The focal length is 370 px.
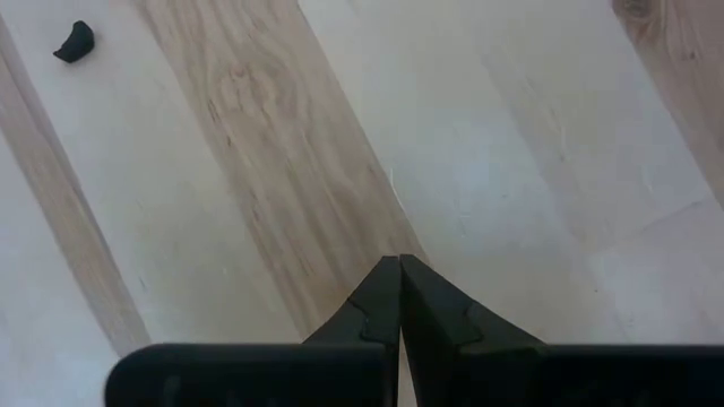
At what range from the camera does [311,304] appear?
0.11 meters

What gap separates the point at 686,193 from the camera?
0.11m

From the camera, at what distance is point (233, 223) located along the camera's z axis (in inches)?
4.46

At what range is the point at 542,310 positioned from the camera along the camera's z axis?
0.11 m

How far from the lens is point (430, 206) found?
0.364 feet

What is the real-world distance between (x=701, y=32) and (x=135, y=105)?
176 millimetres

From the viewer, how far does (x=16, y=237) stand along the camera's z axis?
0.381 feet

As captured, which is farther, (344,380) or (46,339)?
(46,339)

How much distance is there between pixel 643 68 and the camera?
0.360 ft

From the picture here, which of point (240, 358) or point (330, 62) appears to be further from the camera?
point (330, 62)

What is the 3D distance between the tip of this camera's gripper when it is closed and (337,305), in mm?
22

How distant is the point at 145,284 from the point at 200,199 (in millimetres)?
32

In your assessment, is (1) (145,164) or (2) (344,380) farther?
(1) (145,164)

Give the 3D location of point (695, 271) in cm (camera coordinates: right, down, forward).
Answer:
(9.8, 2.0, 10.8)

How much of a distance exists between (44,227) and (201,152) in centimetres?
5.6

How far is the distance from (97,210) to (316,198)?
0.07 metres

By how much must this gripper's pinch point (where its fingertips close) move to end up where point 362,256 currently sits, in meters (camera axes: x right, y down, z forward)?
(-0.011, -0.003, 0.002)

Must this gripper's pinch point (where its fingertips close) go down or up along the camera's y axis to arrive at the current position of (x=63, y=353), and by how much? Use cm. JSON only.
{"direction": "down", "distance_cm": 2.8}

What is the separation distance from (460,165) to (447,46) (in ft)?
0.12

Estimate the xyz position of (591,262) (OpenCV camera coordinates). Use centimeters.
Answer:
(6.8, 1.7, 10.9)

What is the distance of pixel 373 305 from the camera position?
0.07 metres

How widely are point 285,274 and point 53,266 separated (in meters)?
0.07

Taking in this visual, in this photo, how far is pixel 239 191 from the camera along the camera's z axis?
114mm

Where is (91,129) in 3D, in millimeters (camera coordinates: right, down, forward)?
(-87, -24, 116)

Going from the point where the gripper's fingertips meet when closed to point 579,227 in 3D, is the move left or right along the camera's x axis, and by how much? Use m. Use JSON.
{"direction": "right", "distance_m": 0.054}
